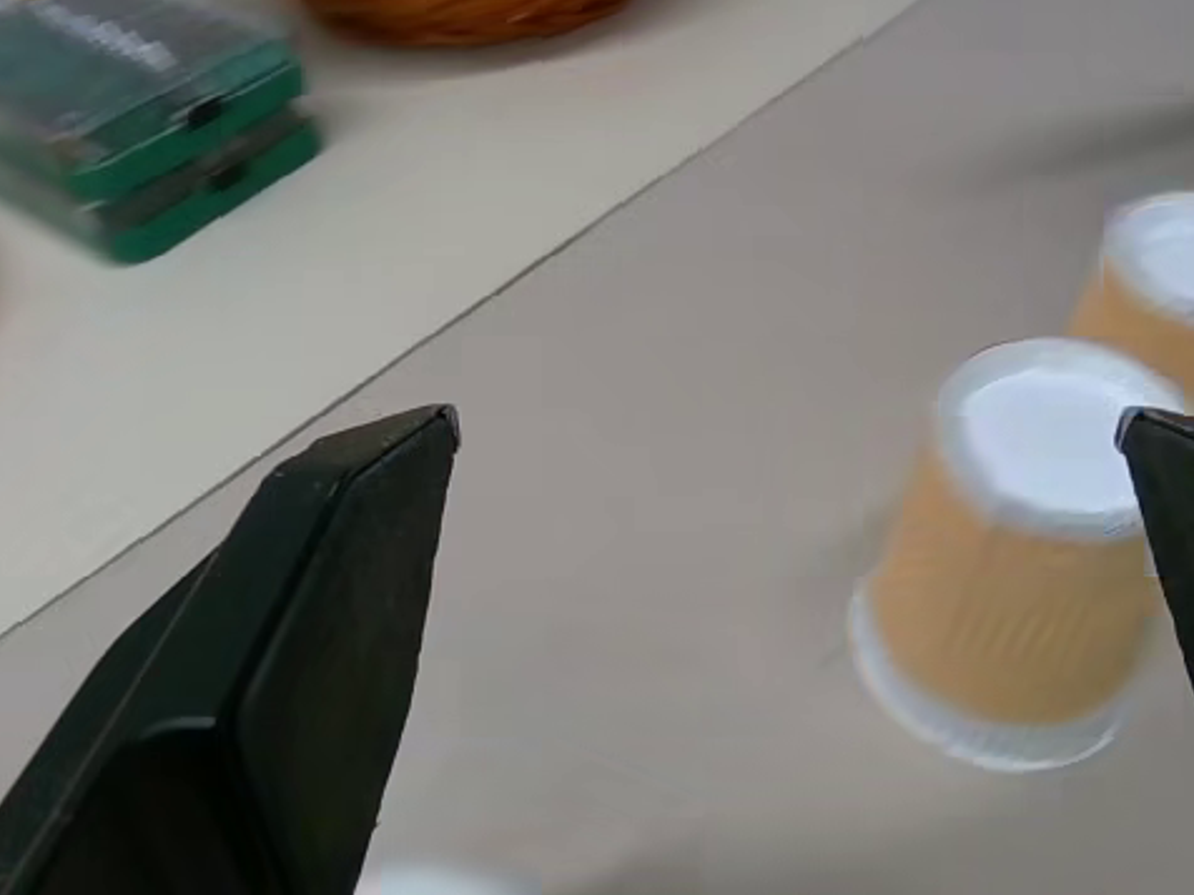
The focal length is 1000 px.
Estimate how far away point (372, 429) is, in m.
0.088
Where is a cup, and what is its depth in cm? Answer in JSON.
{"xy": [999, 620], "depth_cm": 20.2}
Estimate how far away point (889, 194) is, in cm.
38.8
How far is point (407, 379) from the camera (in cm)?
32.9
